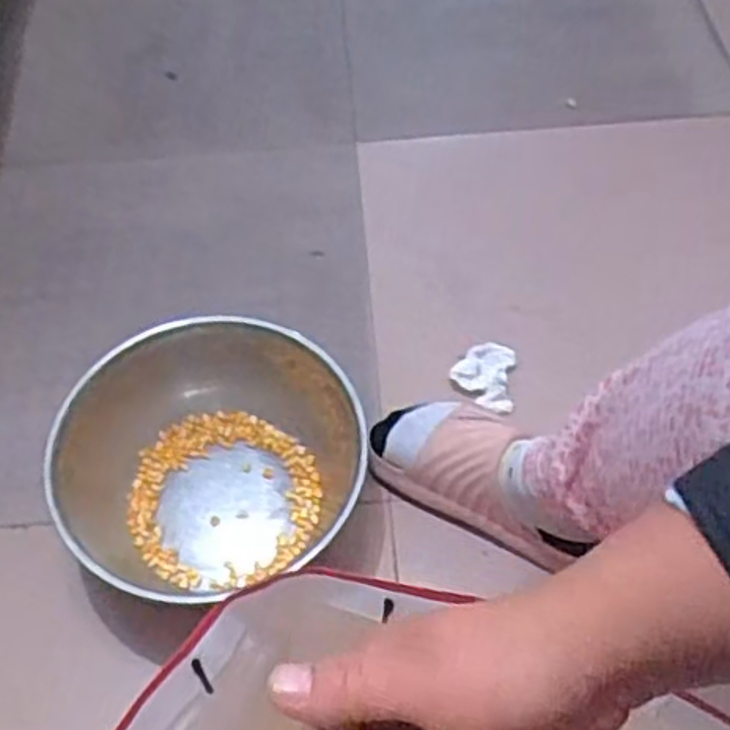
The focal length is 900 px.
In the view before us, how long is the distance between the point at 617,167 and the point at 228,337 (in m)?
0.629

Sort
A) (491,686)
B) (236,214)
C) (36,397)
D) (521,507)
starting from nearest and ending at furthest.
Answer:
1. (491,686)
2. (521,507)
3. (36,397)
4. (236,214)

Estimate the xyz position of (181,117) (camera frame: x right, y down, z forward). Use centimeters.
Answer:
(-25.7, -34.7, 125.1)

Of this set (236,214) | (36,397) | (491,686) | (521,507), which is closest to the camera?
(491,686)

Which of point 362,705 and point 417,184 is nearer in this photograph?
point 362,705

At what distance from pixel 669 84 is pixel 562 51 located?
146 millimetres

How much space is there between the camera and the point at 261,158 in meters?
1.172

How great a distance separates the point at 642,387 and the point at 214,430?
47.3 centimetres

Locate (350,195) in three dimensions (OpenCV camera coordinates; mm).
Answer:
(-19, -214, 1144)

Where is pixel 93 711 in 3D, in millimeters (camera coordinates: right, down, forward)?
(-232, 297, 757)

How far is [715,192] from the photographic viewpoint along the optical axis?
4.029ft

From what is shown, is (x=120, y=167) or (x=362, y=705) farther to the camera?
(x=120, y=167)

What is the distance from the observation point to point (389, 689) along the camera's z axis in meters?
0.302

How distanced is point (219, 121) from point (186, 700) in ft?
2.955

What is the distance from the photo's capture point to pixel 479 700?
299 mm

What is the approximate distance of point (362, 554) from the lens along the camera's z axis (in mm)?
823

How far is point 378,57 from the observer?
133.3 cm

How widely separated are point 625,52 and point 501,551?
2.475ft

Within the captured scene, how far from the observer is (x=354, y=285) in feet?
3.413

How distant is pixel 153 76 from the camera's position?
1292 millimetres

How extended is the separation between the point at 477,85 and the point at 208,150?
359 millimetres

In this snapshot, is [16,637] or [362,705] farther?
[16,637]

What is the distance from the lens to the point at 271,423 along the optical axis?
906mm
